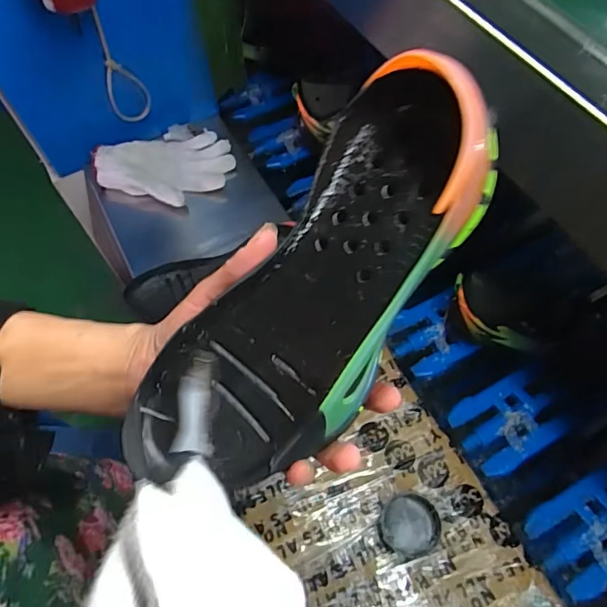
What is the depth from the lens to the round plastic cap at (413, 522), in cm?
51.3
